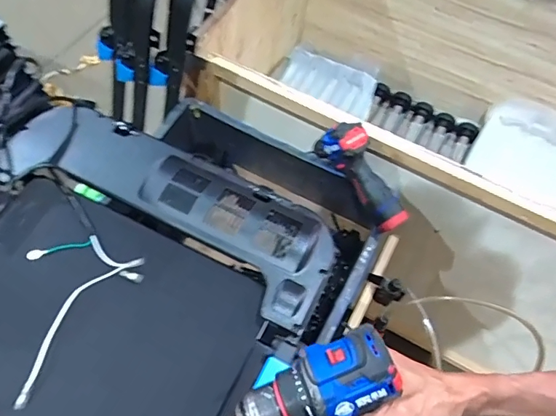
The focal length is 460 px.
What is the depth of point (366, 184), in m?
0.79
